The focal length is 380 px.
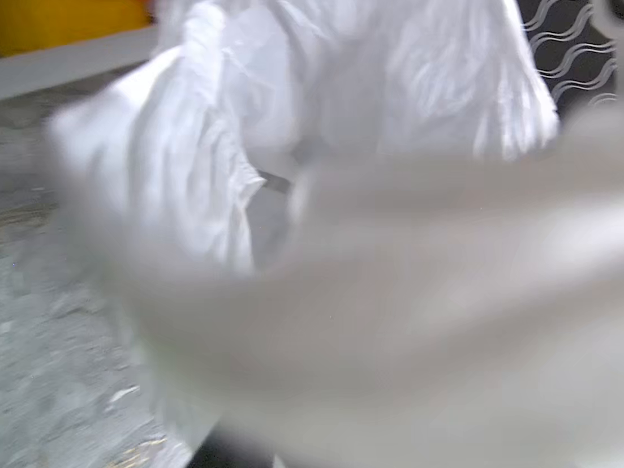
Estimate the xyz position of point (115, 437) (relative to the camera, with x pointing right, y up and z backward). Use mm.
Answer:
(-123, -121, -296)

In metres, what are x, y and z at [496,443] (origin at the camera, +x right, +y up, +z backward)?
(0.038, -0.040, -0.078)

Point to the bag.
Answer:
(379, 69)

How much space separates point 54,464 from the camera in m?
0.279

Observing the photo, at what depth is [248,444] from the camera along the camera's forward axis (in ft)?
0.247

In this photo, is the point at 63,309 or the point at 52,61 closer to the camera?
the point at 52,61

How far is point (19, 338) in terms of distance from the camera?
0.915 ft

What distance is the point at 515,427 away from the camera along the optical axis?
0.069 m

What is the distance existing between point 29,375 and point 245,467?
26.1 cm

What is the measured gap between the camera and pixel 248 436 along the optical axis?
0.249 ft

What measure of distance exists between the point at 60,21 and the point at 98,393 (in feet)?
0.719

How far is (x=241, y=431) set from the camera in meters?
0.076

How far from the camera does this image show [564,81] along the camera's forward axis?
0.521m

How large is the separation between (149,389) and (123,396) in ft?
0.049

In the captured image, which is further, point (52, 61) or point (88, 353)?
point (88, 353)

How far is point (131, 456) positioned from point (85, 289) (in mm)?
108

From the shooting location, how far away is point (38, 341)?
11.15 inches
